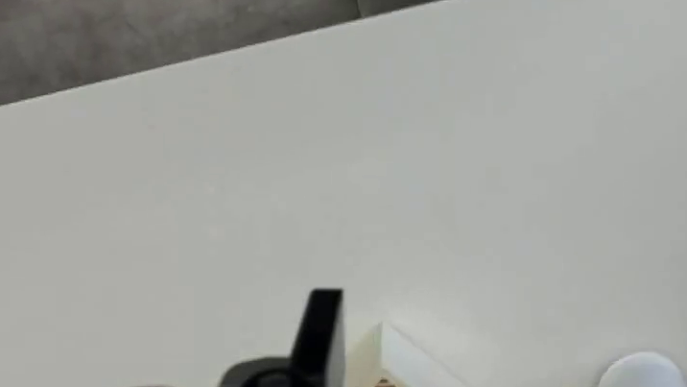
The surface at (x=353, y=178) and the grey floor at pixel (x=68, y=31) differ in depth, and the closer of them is the surface at (x=353, y=178).
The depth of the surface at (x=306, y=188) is 382 mm.
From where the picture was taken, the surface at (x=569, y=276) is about 379 mm away.
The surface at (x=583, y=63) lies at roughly 364 mm from the camera.
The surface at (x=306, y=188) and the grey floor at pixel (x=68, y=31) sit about 1195 mm from each other.
